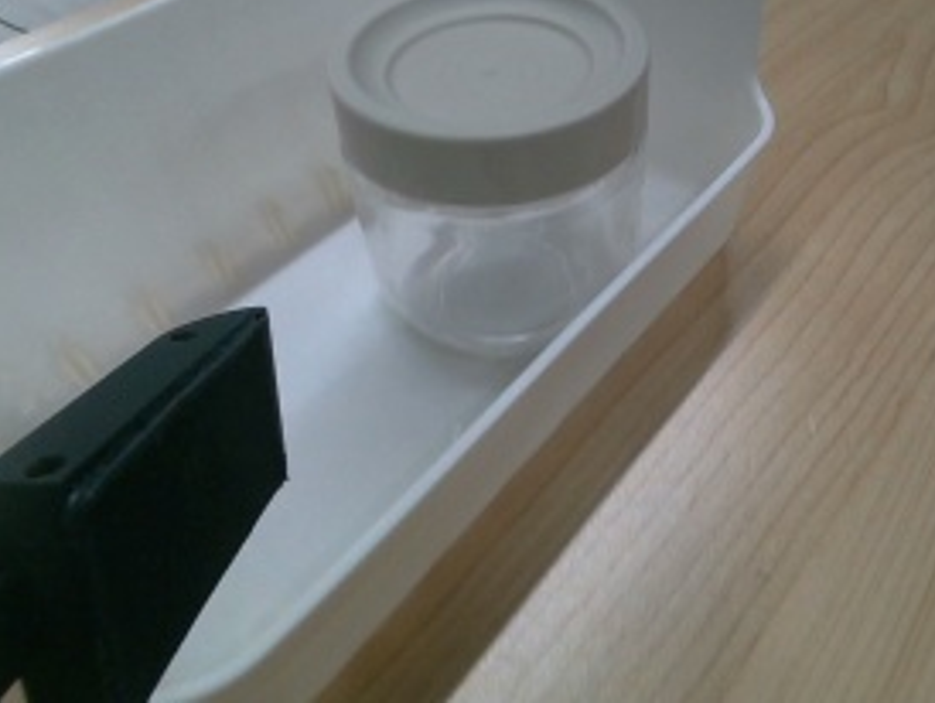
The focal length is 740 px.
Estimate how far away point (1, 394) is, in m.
0.20
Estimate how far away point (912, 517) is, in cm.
19.1
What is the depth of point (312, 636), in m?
0.14
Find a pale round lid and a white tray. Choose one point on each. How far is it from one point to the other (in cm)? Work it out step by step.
Pale round lid: pixel (489, 76), depth ≈ 18.4 cm
White tray: pixel (87, 196), depth ≈ 20.3 cm
Offset across the image ≈ 11.6 cm
Depth offset = 20.3 − 18.4 = 1.9 cm
Total distance = √(offset across the image² + depth offset²) = √(11.6² + 1.9²) = 11.8 cm
